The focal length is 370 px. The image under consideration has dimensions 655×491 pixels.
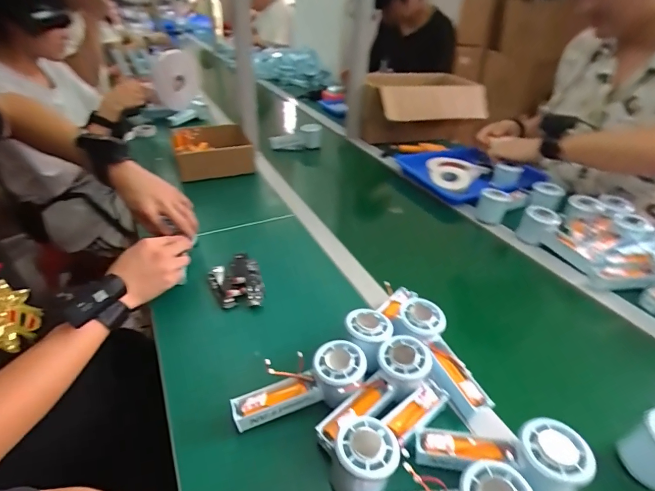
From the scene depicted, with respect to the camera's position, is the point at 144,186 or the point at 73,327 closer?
the point at 73,327

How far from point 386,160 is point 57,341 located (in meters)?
0.881

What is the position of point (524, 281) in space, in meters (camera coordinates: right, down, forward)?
(0.702, 0.128, 1.326)

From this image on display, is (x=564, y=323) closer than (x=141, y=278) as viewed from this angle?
No

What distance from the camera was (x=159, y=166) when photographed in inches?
39.97

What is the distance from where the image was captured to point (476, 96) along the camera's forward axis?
1.114 meters

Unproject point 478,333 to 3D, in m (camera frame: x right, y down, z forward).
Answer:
(0.620, 0.361, 1.527)

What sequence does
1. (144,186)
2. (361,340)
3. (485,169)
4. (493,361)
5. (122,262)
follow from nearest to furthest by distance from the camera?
(361,340)
(122,262)
(144,186)
(485,169)
(493,361)

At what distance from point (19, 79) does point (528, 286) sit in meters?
1.633

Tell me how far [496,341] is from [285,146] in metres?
1.102

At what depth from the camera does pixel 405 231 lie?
4.843 feet

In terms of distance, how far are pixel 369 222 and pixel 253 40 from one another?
4.604 ft

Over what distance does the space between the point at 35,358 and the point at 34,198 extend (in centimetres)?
85.7

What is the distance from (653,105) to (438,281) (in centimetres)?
92.2

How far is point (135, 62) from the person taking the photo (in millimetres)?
2024

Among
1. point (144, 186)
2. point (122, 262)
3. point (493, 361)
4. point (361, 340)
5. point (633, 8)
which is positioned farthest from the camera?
point (493, 361)

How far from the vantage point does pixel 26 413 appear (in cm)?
41.9

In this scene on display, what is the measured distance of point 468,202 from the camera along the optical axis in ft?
2.764

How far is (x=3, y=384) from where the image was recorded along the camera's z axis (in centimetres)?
40.3

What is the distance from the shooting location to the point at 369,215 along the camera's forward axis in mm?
1474

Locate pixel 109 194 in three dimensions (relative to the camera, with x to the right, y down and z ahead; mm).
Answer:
(-664, -156, 1136)

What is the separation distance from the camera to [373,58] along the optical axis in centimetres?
162.4

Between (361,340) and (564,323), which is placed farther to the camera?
(564,323)
